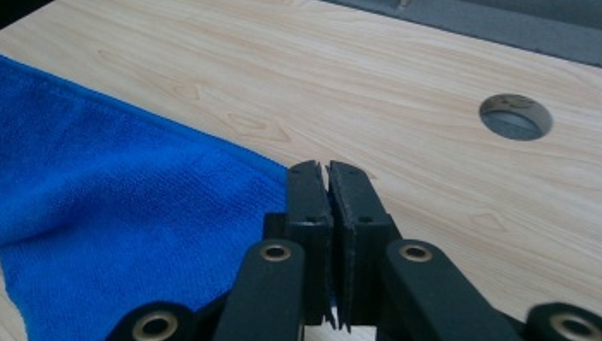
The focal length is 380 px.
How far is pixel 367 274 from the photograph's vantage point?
3.04 inches

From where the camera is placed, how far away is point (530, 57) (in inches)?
12.66

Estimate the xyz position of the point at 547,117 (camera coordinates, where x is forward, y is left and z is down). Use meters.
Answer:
(0.278, -0.181, -0.039)

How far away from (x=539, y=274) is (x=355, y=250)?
18.4cm

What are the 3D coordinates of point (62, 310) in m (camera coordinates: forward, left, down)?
(0.210, 0.137, 0.081)

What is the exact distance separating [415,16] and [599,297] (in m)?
1.39

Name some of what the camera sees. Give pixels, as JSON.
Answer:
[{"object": "blue cloth", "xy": [116, 221]}]

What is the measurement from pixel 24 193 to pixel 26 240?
32mm

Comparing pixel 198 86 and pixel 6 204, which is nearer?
pixel 6 204

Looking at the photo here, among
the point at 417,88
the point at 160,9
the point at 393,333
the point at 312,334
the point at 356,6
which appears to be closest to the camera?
the point at 393,333

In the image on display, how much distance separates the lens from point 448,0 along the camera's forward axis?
4.750 ft

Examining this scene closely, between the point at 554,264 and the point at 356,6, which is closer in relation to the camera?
the point at 554,264

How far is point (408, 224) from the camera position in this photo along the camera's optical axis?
0.768ft

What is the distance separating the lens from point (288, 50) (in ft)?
1.18

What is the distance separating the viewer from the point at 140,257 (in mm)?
218

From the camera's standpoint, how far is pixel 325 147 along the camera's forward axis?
0.918ft

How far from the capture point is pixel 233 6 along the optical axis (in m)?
0.42

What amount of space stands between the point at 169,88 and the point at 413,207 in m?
0.24
